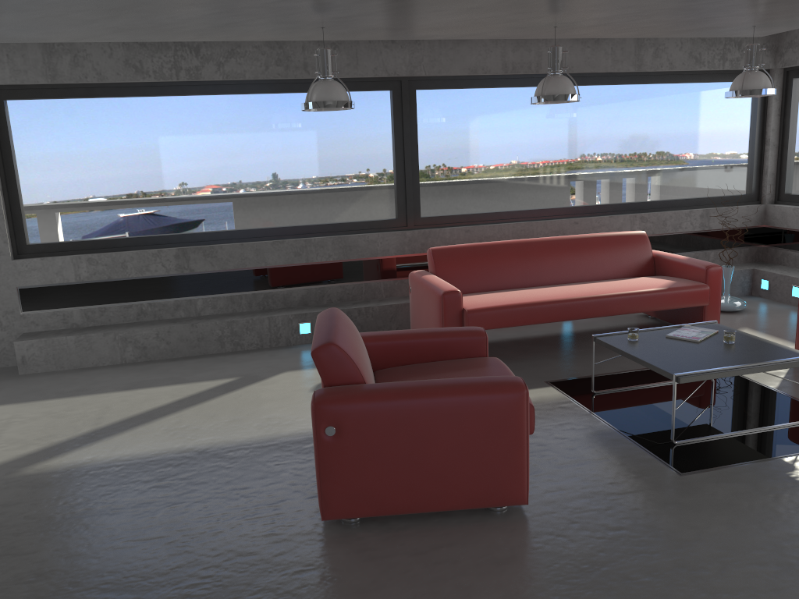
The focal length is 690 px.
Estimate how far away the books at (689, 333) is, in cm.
482.8
